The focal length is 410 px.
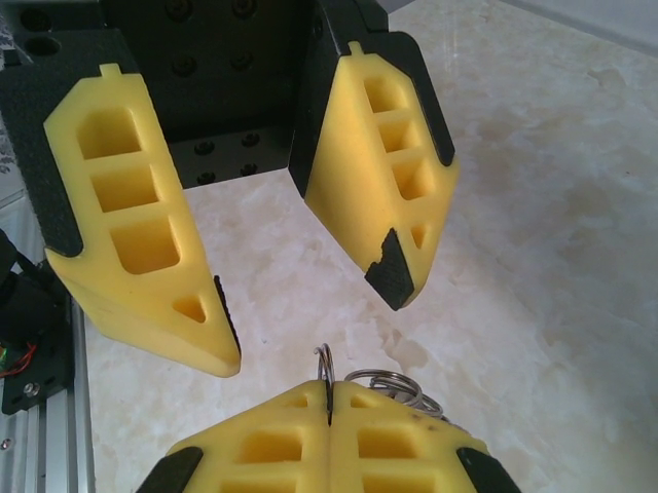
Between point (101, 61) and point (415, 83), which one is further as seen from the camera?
point (415, 83)

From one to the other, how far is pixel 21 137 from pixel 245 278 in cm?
35.1

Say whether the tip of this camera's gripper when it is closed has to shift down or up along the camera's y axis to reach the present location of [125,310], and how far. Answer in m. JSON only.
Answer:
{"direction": "up", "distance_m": 0.024}

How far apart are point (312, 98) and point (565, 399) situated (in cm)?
27.6

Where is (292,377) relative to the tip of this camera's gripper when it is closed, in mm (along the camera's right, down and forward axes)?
(-32, 72, 249)

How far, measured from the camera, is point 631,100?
42.5cm

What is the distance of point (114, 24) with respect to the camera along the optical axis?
0.09 metres

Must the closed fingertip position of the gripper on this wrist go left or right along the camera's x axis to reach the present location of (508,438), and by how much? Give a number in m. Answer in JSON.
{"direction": "right", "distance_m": 0.122}

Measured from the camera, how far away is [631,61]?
1.506 ft

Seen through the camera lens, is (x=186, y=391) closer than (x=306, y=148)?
No

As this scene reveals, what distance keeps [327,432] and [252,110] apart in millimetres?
101

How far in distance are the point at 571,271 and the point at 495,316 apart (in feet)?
0.25

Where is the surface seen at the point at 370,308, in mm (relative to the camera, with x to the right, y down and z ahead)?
(37, 52, 362)

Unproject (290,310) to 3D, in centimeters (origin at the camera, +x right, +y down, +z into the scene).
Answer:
(-3.7, 5.6, 38.2)

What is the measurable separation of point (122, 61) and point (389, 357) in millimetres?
292

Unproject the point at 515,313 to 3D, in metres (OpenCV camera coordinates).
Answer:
(0.150, 0.051, 0.324)

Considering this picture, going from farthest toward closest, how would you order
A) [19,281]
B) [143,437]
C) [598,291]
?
1. [19,281]
2. [143,437]
3. [598,291]

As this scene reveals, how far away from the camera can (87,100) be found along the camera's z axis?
0.257ft

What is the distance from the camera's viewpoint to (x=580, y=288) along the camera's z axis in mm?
323

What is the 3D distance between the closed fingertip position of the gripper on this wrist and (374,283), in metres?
0.04

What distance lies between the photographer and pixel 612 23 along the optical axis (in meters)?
0.52

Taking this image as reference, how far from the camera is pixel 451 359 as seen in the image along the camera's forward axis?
1.037 feet

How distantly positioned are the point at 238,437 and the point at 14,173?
753 millimetres

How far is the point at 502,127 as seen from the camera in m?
0.45

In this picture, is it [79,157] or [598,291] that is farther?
[598,291]

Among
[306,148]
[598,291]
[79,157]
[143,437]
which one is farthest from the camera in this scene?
[143,437]

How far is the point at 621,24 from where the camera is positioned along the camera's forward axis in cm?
50.6
